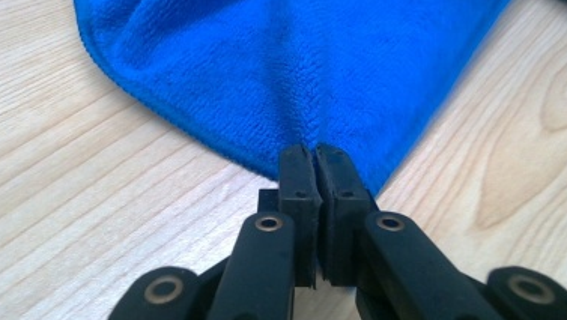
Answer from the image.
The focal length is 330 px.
Query: What is the depth value of the spot at pixel <75, 143>?
Result: I'd say 11.7 centimeters.
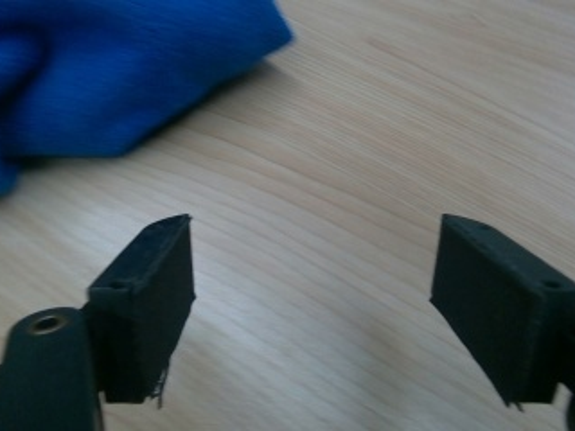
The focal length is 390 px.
Query: What is the depth value of the spot at pixel <306, 360>?
Result: I'd say 12.2 centimeters.
